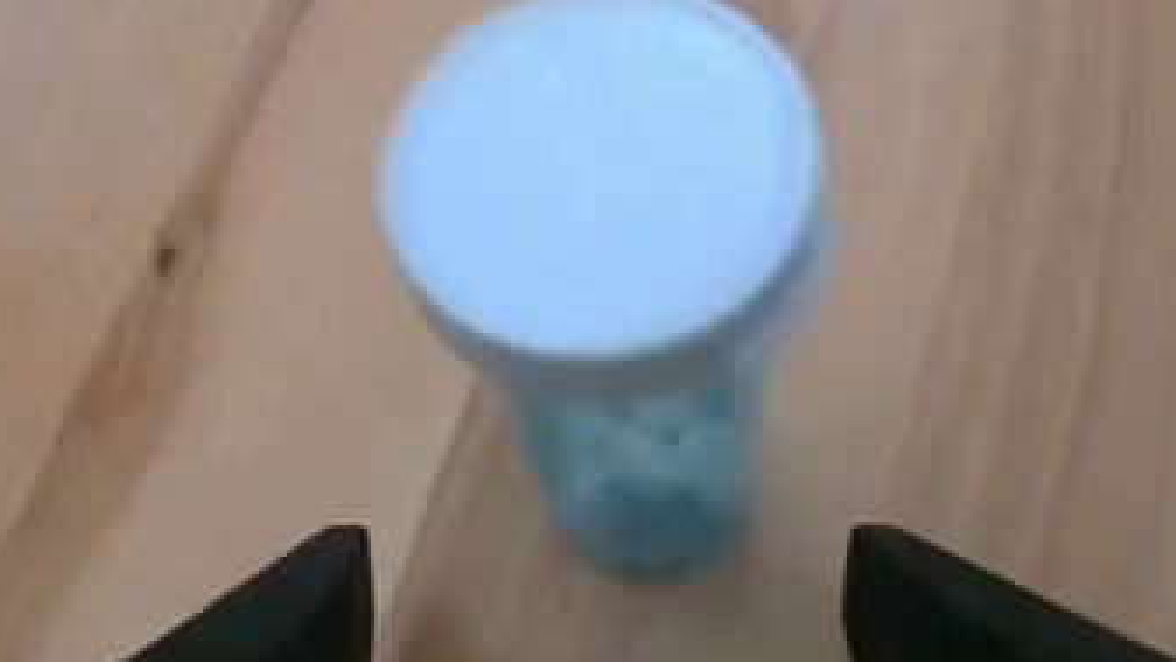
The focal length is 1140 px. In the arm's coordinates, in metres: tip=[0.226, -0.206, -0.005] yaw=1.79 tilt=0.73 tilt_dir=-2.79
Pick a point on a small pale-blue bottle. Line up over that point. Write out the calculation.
Small pale-blue bottle: pixel (610, 271)
Where the gripper would land: (597, 587)
Gap right in the picture ≈ 0.003 m
Gap up in the picture ≈ 0.008 m
Picture right, in the arm's axes = (cos(yaw), sin(yaw)) = (cos(1.79), sin(1.79)) = (-0.217, 0.976)
Picture up, in the arm's axes = (-sin(yaw), cos(yaw)) = (-0.976, -0.217)
Move = gap right × picture right + gap up × picture up = 0.003 × (-0.217, 0.976) + 0.008 × (-0.976, -0.217) = (-0.008, 0.001) m
Goal = tip + move = (0.226, -0.206) + (-0.008, 0.001) = (0.218, -0.205) m
Distance to move = √((-0.008)² + 0.001²) = 0.008 m
Lined up to begin with (within 0.02 m)? 0.008 < 0.02, so yes
